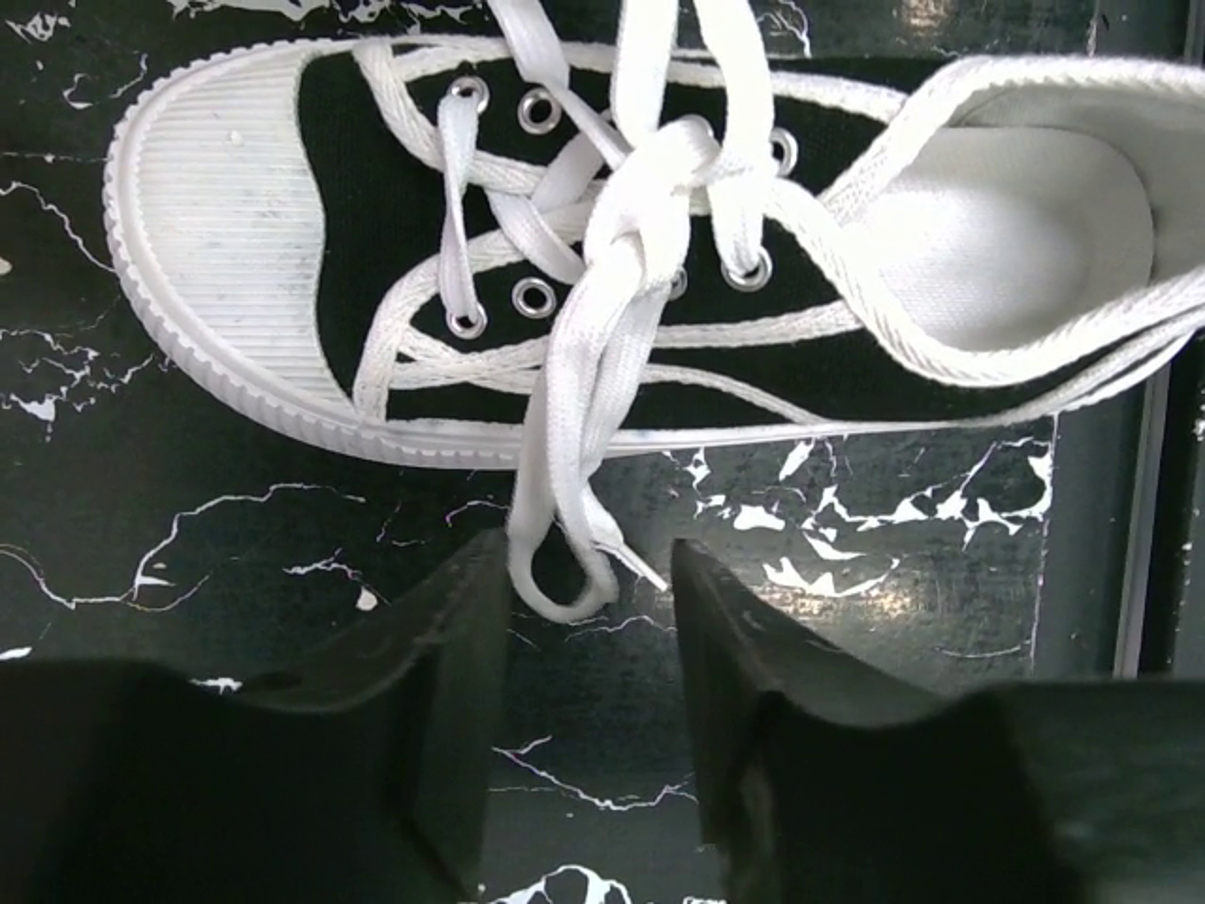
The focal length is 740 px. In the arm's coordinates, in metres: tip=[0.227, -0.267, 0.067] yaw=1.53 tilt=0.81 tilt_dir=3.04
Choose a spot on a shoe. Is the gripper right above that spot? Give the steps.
Shoe: at (530, 253)
Going straight down, the gripper lands at: (586, 524)
Offset right in the image: about -0.013 m
Offset up in the image: about 0.060 m
Image right, in the arm's axes = (cos(yaw), sin(yaw)) = (cos(1.53), sin(1.53)) = (0.041, 0.999)
Image up, in the arm's axes = (-sin(yaw), cos(yaw)) = (-0.999, 0.041)
Move = offset right * image right + offset up * image up = -0.013 * (0.041, 0.999) + 0.060 * (-0.999, 0.041) = (-0.060, -0.011) m
Target = tip + move = (0.227, -0.267) + (-0.060, -0.011) = (0.167, -0.278) m
Distance to move = sqrt((-0.060)^2 + (-0.011)^2) = 0.061 m
Lined up (within 0.02 m)? 0.061 >= 0.02, so no
